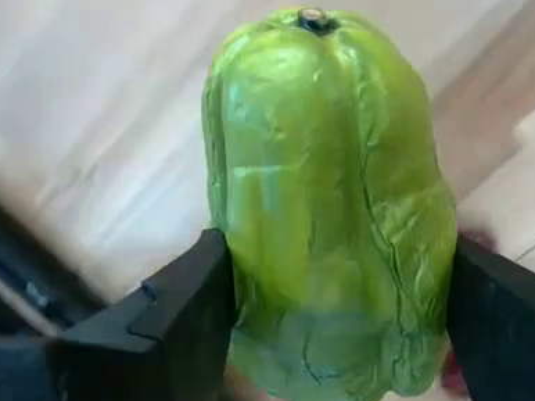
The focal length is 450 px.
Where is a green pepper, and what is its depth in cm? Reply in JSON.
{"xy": [329, 199], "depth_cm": 8.4}
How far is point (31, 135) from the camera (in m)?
0.223
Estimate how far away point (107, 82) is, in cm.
20.7
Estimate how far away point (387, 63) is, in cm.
8.6
